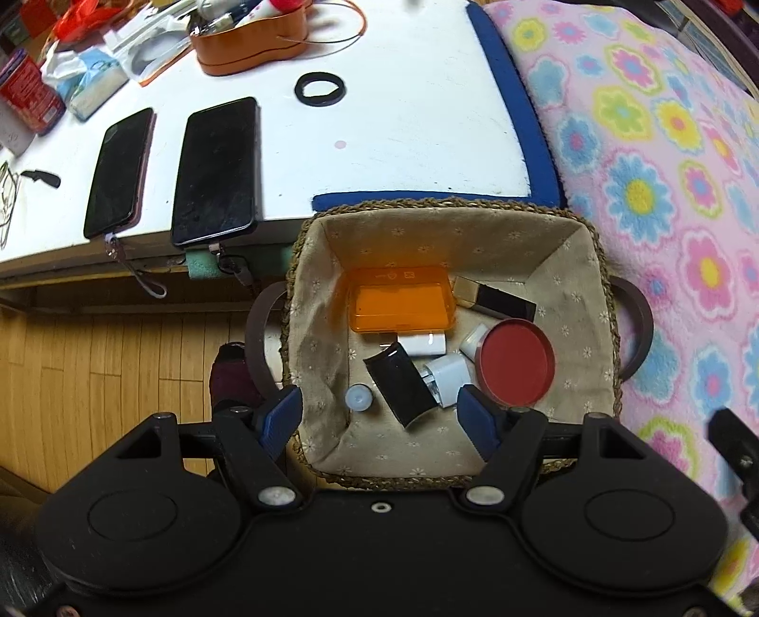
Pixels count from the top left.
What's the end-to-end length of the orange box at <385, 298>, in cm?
That's around 9 centimeters.
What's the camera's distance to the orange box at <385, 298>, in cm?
Approximately 30 centimeters.
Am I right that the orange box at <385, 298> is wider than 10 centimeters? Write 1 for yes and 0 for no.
0
